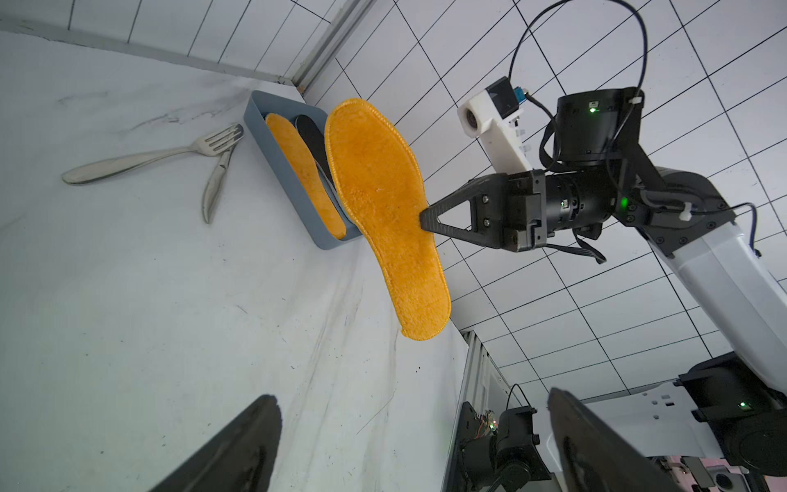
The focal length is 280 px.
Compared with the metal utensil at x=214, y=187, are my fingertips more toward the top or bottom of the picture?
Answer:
Bottom.
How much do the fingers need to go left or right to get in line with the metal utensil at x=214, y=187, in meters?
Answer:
0.247 meters to the left.
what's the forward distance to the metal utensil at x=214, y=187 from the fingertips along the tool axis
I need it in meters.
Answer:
Around 0.287 meters.
